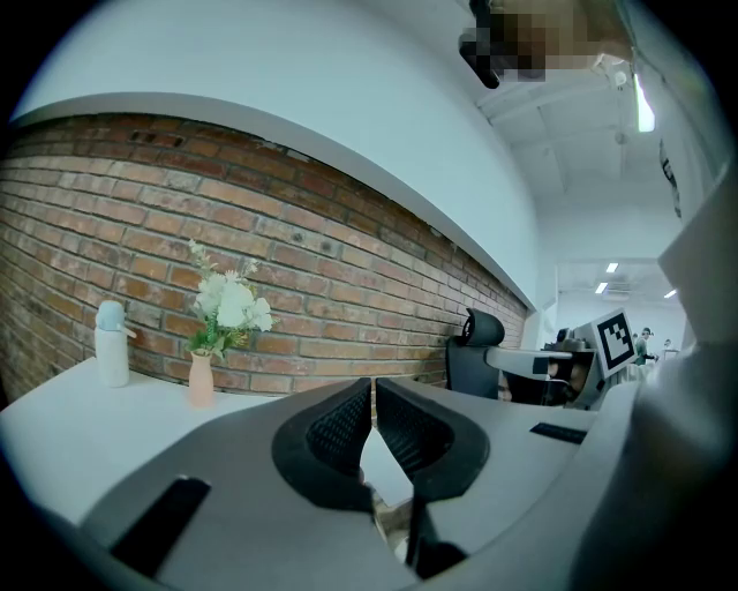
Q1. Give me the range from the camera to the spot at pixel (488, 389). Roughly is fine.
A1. 71 centimeters

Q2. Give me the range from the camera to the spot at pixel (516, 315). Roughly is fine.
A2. 149 centimeters

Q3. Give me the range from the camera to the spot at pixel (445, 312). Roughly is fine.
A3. 78 centimeters

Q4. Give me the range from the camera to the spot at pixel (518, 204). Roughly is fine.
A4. 111 centimeters

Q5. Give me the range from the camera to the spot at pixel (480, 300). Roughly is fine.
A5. 98 centimeters

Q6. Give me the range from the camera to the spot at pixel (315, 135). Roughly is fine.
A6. 32 centimeters

